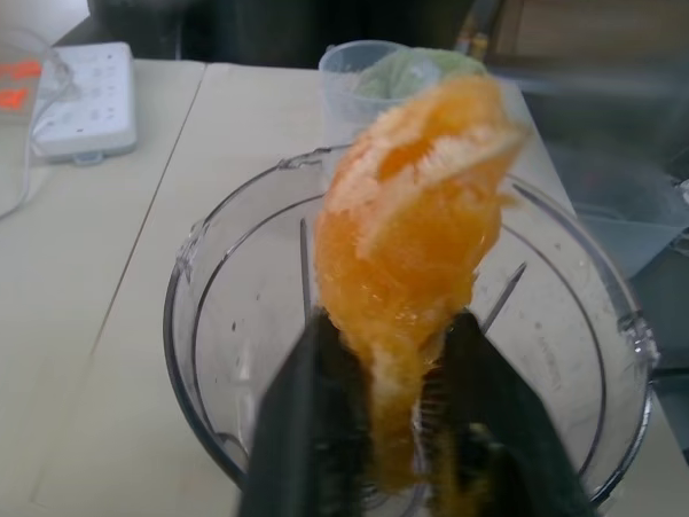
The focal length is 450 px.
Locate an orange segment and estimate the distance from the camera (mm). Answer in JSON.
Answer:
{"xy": [415, 218], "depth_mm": 61}

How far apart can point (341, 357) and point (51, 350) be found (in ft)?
0.95

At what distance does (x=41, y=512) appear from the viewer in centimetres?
22.4

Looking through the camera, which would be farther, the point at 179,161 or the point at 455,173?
the point at 179,161

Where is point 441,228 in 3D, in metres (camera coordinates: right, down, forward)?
(0.013, -0.004, 0.062)

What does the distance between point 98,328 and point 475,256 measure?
297 mm

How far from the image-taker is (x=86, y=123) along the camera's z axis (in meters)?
0.41

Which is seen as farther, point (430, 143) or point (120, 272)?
point (120, 272)

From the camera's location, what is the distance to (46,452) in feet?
0.80

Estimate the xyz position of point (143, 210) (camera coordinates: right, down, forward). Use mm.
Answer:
(-165, -40, 369)

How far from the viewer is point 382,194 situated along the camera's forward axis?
6.3 cm

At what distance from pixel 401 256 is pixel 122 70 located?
0.51 metres

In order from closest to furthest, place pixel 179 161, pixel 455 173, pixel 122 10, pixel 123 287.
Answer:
pixel 455 173 → pixel 123 287 → pixel 179 161 → pixel 122 10

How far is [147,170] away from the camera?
40.3 cm

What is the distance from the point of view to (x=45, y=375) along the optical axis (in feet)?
0.89

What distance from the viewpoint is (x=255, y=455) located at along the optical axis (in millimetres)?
60

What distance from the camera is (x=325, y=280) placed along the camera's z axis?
2.65 inches

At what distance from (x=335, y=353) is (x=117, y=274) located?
30.6 cm
